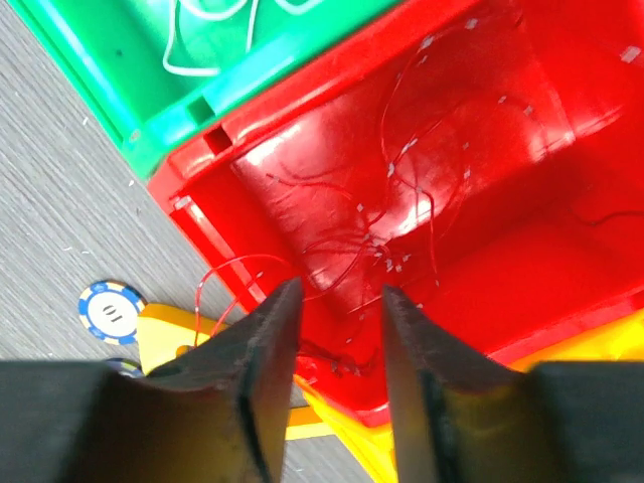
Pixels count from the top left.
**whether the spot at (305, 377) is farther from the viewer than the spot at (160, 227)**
nope

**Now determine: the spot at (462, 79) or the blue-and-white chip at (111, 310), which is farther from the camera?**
the blue-and-white chip at (111, 310)

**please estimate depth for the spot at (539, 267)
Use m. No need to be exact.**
0.17 metres

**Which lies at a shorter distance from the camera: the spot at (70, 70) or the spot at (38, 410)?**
the spot at (38, 410)

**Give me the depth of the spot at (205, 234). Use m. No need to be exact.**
0.18 metres

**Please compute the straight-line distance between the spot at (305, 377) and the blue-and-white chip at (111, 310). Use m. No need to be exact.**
0.12 metres

